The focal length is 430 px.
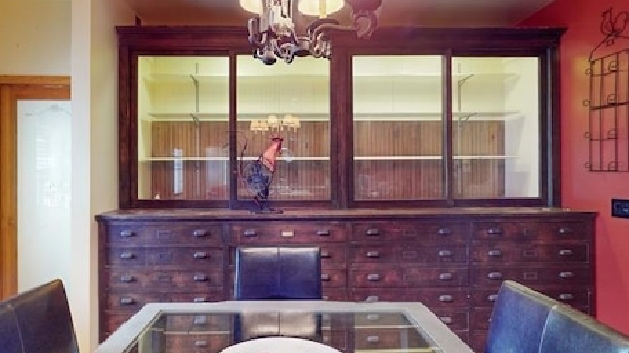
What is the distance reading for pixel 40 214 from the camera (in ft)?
10.8

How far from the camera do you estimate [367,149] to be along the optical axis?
346 cm

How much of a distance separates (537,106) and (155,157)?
2.99m

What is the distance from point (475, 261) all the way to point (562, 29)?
1809 mm

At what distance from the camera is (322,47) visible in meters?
1.69

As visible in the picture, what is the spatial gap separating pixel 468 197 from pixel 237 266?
6.71 ft

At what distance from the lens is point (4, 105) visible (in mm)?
3164

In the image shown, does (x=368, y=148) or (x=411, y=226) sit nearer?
(x=411, y=226)

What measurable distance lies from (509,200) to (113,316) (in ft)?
9.81

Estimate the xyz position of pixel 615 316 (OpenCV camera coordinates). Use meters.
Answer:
(1.88, 0.88, 2.85)

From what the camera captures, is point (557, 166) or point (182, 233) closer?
point (182, 233)

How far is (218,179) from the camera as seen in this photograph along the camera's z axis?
129 inches

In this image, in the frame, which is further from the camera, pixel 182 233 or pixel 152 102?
pixel 152 102

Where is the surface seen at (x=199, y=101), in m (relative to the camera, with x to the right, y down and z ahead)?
(-0.93, -0.61, 3.36)

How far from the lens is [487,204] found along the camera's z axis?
11.1 feet

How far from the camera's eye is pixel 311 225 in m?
2.88

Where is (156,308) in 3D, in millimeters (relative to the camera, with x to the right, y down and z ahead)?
(-694, 576, 1824)

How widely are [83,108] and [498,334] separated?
2.56 meters

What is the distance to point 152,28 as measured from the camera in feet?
9.82

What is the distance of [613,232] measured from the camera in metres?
2.85

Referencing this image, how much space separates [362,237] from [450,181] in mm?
894
